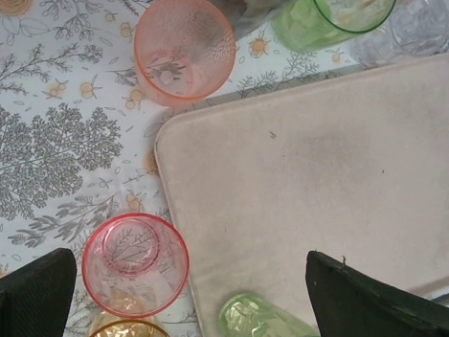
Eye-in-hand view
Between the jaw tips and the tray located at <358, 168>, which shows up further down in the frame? the jaw tips
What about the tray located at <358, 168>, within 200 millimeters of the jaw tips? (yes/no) no
